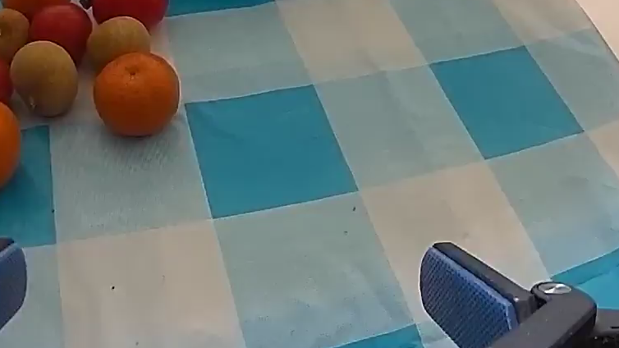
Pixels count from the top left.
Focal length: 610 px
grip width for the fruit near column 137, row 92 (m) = 0.034
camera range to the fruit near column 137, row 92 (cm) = 22.8
